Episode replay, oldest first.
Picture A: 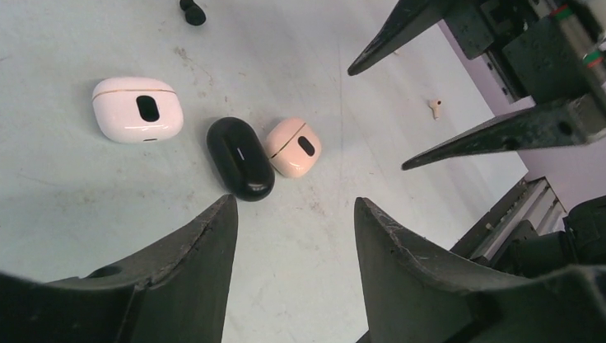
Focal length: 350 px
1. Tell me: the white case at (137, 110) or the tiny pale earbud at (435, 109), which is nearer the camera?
Closer: the white case
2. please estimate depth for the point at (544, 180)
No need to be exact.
70 cm or so.
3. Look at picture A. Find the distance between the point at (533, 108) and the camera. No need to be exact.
Close to 18 cm.
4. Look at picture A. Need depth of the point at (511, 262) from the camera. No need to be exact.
Roughly 45 cm from the viewpoint.
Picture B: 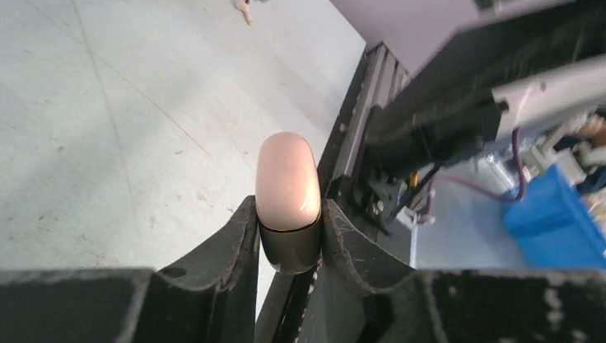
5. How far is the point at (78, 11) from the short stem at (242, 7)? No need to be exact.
They're about 18 cm apart.
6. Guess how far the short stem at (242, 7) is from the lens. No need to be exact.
I'd say 39 cm.
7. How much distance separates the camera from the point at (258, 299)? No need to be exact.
About 26 cm from the camera.
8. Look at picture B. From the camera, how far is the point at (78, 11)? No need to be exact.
I'd estimate 25 cm.
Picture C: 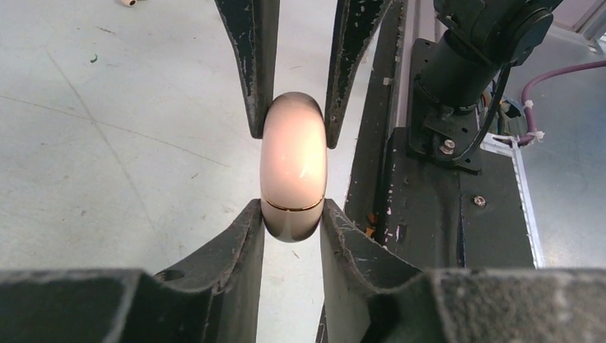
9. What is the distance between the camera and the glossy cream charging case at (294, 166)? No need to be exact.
Approximately 11 cm.
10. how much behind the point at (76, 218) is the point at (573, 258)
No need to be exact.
Roughly 6 cm farther from the camera.
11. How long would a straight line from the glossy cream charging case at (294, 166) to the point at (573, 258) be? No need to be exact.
The distance is about 29 cm.
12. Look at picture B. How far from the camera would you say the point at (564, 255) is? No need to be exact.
Close to 63 cm.
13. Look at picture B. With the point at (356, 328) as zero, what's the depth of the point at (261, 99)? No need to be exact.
Around 30 cm, I think.
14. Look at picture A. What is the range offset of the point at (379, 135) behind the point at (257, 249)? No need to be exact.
16 cm farther.
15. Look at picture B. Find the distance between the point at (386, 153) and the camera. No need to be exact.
41 cm from the camera.
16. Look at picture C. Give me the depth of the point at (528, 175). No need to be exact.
34 cm.
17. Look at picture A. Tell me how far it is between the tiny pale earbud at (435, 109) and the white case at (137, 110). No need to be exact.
roughly 43 cm
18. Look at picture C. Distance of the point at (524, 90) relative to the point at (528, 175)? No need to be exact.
Roughly 14 cm in a straight line.
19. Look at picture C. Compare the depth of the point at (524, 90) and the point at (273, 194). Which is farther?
It's the point at (524, 90).
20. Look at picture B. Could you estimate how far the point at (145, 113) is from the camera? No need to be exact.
Roughly 26 cm.
